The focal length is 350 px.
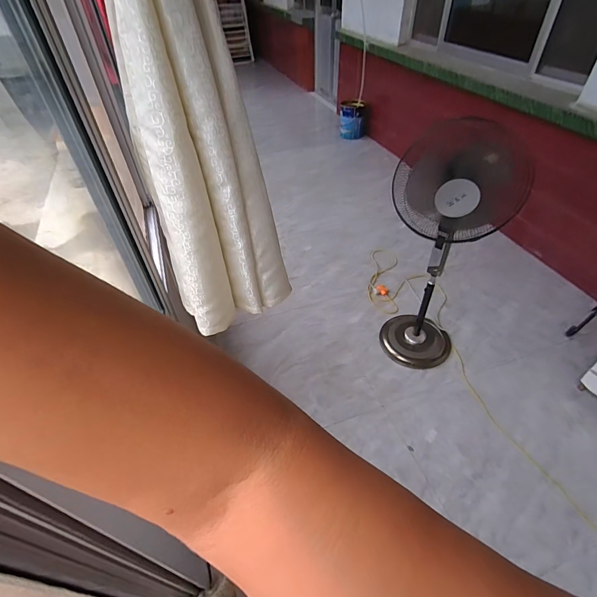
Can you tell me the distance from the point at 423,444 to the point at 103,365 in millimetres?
1632

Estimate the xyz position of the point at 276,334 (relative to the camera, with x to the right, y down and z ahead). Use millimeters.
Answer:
(-135, 229, 2121)

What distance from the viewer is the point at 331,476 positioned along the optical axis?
0.491 feet

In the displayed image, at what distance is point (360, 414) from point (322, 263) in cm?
130.3

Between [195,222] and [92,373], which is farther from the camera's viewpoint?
[195,222]

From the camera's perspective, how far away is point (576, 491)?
138.6 cm

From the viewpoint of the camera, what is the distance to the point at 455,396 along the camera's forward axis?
171.9cm

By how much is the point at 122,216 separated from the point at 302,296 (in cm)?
140.5

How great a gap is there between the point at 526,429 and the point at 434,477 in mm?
547

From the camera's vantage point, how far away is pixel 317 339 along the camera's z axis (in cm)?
198.5

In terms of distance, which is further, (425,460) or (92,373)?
(425,460)

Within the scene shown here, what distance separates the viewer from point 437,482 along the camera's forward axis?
4.528 feet

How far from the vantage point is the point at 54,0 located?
128.5cm

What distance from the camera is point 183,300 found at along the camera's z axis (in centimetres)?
117.6

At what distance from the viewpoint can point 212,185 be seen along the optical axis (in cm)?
89.3

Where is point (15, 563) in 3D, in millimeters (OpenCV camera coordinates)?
(-231, 216, 271)

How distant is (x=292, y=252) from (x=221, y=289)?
68.15 inches

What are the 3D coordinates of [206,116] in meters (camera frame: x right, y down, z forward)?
(-0.194, -0.379, 0.793)

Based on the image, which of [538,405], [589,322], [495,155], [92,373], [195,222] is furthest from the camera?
[589,322]

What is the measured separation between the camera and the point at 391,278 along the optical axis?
247.5 cm

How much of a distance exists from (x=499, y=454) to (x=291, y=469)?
69.36 inches

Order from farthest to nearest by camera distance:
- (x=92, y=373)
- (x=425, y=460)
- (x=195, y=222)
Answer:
1. (x=425, y=460)
2. (x=195, y=222)
3. (x=92, y=373)

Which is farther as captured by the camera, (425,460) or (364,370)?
(364,370)
